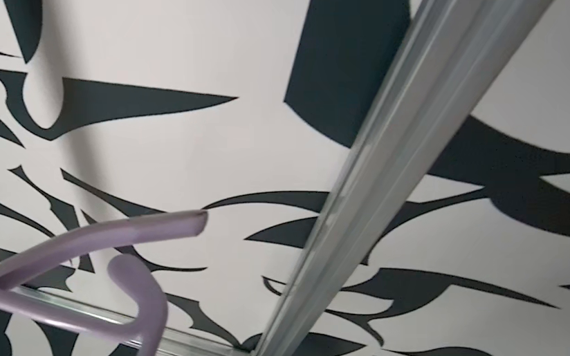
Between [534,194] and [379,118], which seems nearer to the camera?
[379,118]

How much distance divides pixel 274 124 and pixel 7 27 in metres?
0.17

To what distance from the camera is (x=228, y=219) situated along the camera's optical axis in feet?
1.30

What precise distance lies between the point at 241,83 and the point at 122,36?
0.07m

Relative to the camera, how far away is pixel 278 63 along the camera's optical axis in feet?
0.86

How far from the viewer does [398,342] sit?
0.55m

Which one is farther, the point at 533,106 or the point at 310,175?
the point at 310,175

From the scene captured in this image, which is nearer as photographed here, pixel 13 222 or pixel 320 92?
pixel 320 92

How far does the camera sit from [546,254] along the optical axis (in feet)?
1.27

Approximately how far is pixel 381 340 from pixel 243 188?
28.0 cm

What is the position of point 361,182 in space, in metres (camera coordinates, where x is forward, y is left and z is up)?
(0.292, -0.038, -0.003)

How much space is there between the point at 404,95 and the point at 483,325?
314 millimetres

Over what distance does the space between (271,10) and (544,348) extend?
402 millimetres

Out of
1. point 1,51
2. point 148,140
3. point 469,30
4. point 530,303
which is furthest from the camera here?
point 530,303

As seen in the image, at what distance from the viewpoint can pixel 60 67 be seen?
0.27 meters

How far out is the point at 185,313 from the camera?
59.1 cm

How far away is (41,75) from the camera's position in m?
0.28

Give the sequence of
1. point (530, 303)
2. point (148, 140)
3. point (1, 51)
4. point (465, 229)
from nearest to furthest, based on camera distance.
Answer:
point (1, 51)
point (148, 140)
point (465, 229)
point (530, 303)

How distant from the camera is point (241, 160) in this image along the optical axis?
33.2cm

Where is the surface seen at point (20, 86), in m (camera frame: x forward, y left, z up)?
(0.288, 0.179, 0.062)

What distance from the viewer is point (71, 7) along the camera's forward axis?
239 millimetres

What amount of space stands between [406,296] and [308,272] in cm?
11.2

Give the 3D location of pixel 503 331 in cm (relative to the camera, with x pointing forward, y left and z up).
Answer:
(49.0, -17.6, -12.7)
